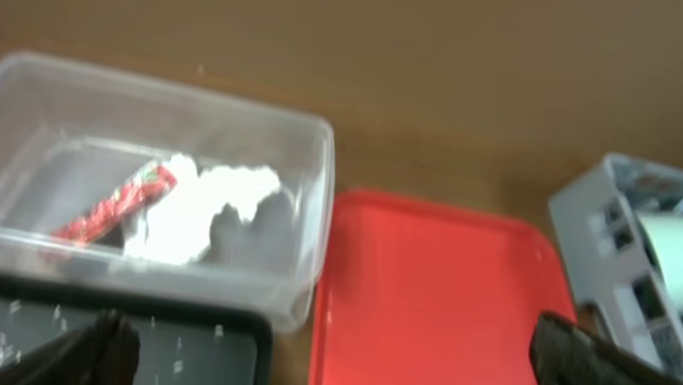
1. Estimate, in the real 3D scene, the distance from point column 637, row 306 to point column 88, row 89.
About 23.7 inches.
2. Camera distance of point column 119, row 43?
Estimated at 21.1 inches.
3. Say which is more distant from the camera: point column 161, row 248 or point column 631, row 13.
The more distant is point column 631, row 13.
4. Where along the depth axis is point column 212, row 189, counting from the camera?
Its depth is about 16.8 inches.
